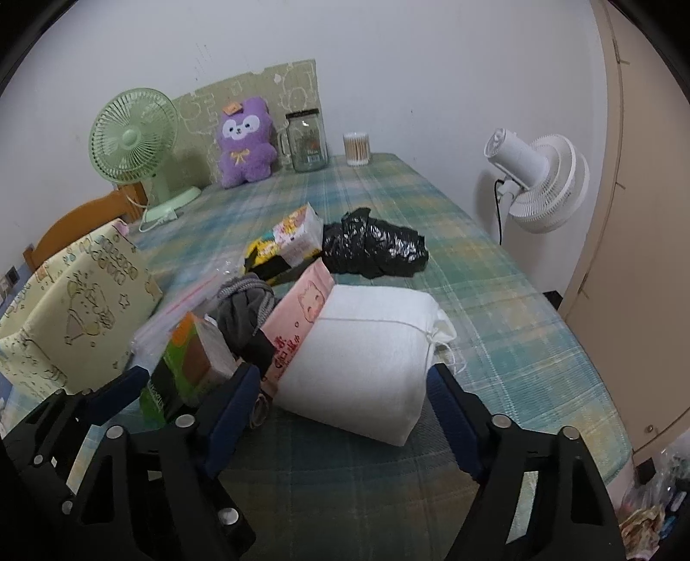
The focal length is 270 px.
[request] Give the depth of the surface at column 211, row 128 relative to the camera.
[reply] 52.4 cm
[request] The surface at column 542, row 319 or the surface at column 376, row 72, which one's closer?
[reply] The surface at column 542, row 319
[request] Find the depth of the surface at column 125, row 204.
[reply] 56.6 cm
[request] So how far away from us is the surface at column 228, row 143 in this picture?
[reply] 48.5 cm
